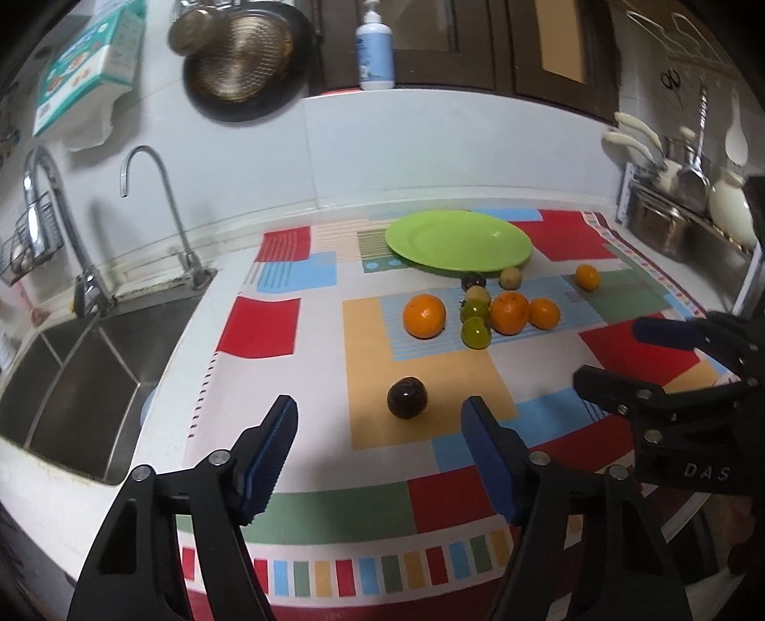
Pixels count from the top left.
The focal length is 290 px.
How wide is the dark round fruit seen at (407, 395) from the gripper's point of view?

3 cm

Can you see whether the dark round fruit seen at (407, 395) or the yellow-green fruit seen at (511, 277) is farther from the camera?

the yellow-green fruit

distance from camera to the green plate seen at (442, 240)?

43 cm

